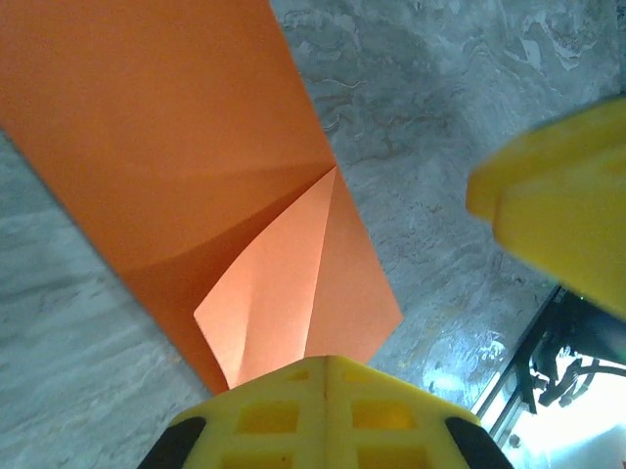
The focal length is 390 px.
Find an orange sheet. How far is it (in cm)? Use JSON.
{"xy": [161, 114], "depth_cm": 12.2}
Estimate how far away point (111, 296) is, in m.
0.116
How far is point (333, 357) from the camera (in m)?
0.089
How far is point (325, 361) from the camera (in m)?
0.086
